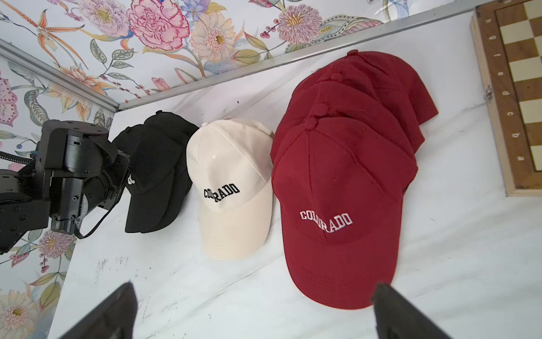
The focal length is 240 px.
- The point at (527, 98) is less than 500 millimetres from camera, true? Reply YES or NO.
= YES
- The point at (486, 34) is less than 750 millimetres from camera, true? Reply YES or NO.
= YES
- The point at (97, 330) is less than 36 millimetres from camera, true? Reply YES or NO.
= NO
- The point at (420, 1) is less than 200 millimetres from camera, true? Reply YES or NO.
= NO
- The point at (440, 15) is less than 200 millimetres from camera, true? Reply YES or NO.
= NO
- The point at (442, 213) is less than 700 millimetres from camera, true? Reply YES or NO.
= YES
